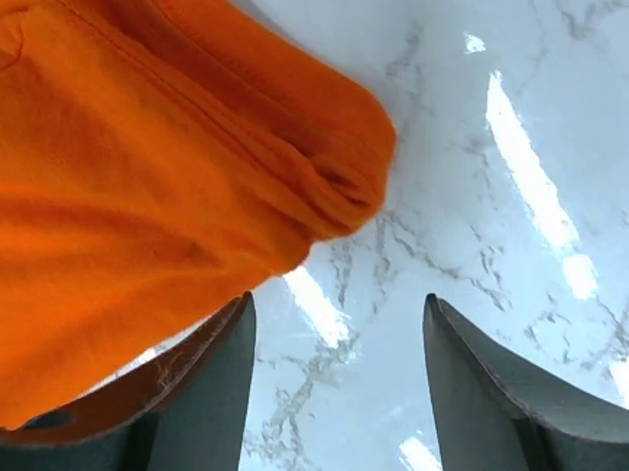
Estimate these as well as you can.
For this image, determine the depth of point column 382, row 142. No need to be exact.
7in
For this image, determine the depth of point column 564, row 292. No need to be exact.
7in
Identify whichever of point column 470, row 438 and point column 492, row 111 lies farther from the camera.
point column 492, row 111
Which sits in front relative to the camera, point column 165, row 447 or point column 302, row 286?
point column 165, row 447
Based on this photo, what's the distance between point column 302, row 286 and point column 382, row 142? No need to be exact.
2in
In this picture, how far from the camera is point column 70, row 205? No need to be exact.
7in
